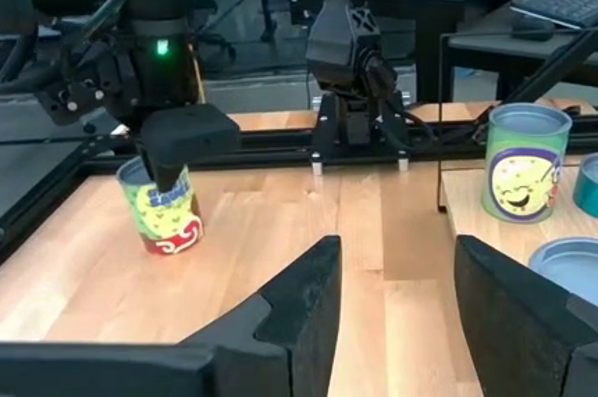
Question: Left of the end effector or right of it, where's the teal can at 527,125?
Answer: Right.

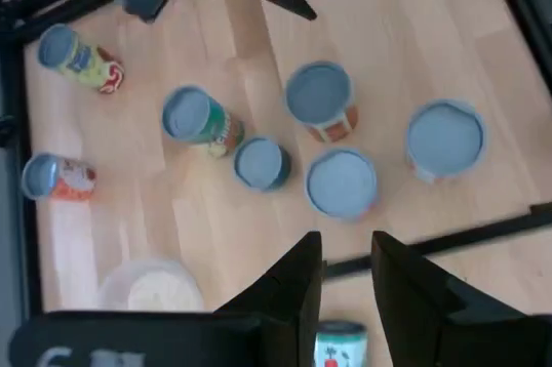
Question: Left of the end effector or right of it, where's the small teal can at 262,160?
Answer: Left.

